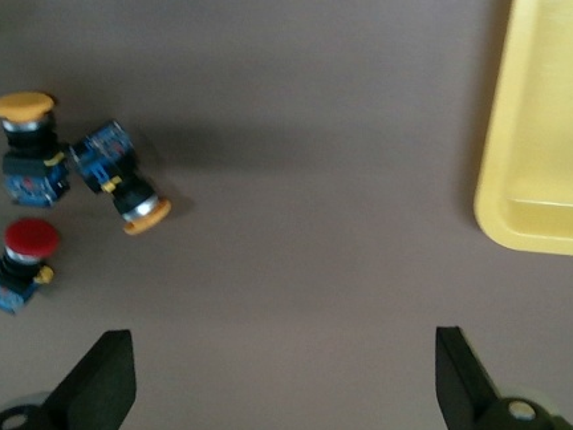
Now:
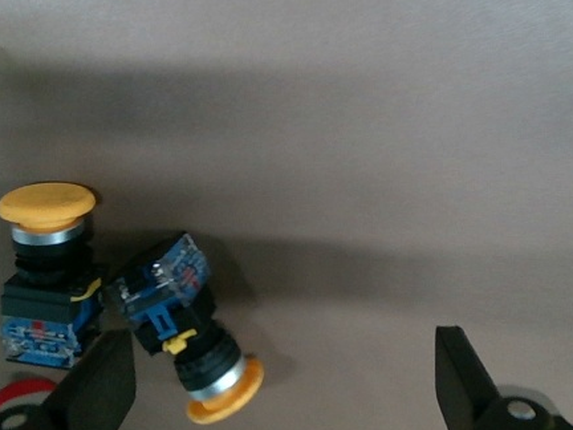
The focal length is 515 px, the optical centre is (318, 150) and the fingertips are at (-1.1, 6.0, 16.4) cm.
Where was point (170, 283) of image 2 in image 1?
[101, 150]
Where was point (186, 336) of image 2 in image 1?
[116, 182]
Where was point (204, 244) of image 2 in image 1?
[127, 128]
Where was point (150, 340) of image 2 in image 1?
[94, 185]
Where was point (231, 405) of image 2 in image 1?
[146, 221]
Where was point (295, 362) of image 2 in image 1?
[194, 202]
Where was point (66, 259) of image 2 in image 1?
[39, 140]
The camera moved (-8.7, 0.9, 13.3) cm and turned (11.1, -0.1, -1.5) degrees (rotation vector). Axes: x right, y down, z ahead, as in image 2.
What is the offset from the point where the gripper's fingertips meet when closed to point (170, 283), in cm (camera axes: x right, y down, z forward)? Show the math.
Same point in image 1: (101, 150)
Lens distortion: small
Corrected for the turn = (101, 150) rotated by (-11.1, 0.1, 1.5) degrees = (97, 245)
Parallax in x = 97 − 170 = -73 px
Pixels from centre = 97 − 318 = -221 px
Depth = (focal length × move right − pixels from centre × move ahead) ÷ parallax = (515 × (-8.7) − (-221) × 13.3) ÷ (-73) = (-4480.5 − (-2939.3)) ÷ (-73) = -1541.2 ÷ (-73) = 21.1 cm
Right of the camera = (x − centre x) × depth ÷ focal length = (170 − 318) × 21.1 ÷ 515 = -6.1 cm
Down from the camera = (y − centre y) × depth ÷ focal length = (283 − 150) × 21.1 ÷ 515 = 5.4 cm
Offset = (right, down, depth) − fingertips = (-6.1, 5.4, 21.1) − (-1.1, 6.0, 16.4) = (-5.0, -0.6, 4.7) cm
Would the fingertips close on that exact spot? no
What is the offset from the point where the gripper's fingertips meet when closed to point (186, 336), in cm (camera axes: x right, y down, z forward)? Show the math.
Same point in image 1: (116, 182)
Lens distortion: small
Corrected for the turn = (116, 182) rotated by (-11.1, 0.1, 1.5) degrees = (109, 279)
Parallax in x = 109 − 186 = -77 px
Pixels from centre = 109 − 318 = -209 px
Depth = (focal length × move right − pixels from centre × move ahead) ÷ parallax = (515 × (-8.7) − (-209) × 13.3) ÷ (-77) = (-4480.5 − (-2779.7)) ÷ (-77) = -1700.8 ÷ (-77) = 22.1 cm
Right of the camera = (x − centre x) × depth ÷ focal length = (186 − 318) × 22.1 ÷ 515 = -5.7 cm
Down from the camera = (y − centre y) × depth ÷ focal length = (336 − 150) × 22.1 ÷ 515 = 8.0 cm
Offset = (right, down, depth) − fingertips = (-5.7, 8.0, 22.1) − (-1.1, 6.0, 16.4) = (-4.6, 2.0, 5.7) cm
Would the fingertips close on that exact spot? no
